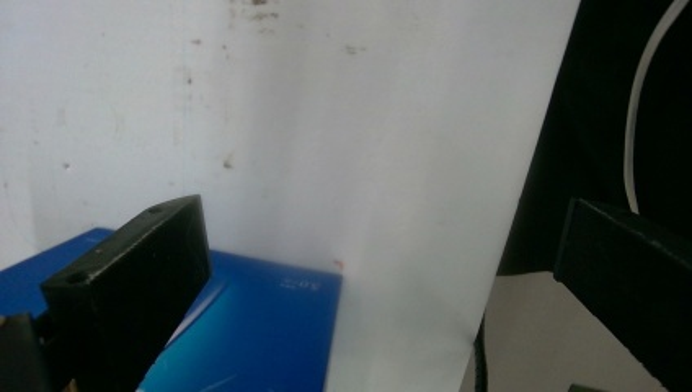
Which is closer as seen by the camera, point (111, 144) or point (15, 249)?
point (111, 144)

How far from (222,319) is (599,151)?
1.279 ft

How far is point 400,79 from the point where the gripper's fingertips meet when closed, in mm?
201

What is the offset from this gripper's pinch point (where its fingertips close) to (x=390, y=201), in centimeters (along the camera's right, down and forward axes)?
(3.0, -0.3, 20.0)

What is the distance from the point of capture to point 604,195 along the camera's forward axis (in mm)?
371

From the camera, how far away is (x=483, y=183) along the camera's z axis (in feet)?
0.997

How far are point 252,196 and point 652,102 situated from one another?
38.8 centimetres

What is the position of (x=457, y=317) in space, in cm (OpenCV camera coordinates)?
(10.8, 11.8, 34.3)

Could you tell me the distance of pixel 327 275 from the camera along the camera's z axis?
1.093 feet

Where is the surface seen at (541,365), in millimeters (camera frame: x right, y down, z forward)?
(306, 265, 552)

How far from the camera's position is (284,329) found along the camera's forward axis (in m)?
0.253

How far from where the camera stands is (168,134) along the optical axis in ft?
1.021

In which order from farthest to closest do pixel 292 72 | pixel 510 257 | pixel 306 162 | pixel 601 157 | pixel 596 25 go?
pixel 510 257, pixel 601 157, pixel 596 25, pixel 306 162, pixel 292 72

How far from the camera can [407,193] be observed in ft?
1.019

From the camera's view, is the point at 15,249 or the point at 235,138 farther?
the point at 15,249

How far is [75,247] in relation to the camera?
305mm

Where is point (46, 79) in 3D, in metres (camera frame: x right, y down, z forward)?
(-0.259, -0.101, 0.304)

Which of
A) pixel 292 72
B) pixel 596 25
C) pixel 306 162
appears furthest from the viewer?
pixel 596 25

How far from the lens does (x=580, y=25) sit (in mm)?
343

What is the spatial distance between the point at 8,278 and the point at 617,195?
54.7 cm

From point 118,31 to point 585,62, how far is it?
42.9 centimetres

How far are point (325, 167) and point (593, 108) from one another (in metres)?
0.278

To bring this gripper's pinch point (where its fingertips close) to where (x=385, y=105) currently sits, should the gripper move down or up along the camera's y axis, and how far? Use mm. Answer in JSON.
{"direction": "up", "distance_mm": 82}

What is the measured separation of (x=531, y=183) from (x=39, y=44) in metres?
0.486

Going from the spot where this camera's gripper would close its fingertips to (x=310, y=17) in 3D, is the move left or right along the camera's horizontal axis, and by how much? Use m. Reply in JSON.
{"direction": "left", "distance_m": 0.037}

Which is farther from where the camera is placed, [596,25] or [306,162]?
[596,25]

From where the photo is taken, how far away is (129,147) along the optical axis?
1.040ft
